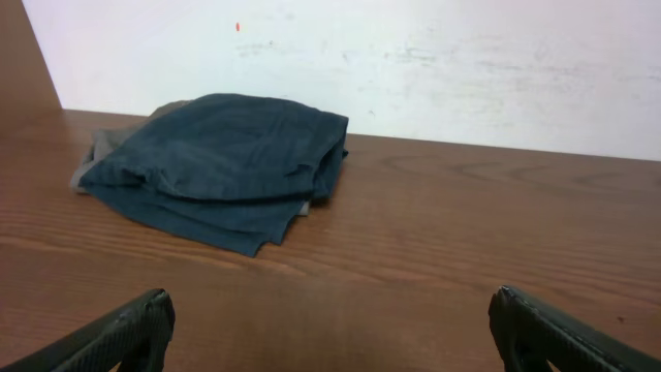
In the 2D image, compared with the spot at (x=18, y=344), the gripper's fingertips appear higher.
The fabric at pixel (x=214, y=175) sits 32.1 cm from the gripper's fingertips.
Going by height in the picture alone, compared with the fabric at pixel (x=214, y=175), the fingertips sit lower.
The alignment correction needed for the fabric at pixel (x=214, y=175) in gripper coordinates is 13.5 cm left and 8.5 cm down.
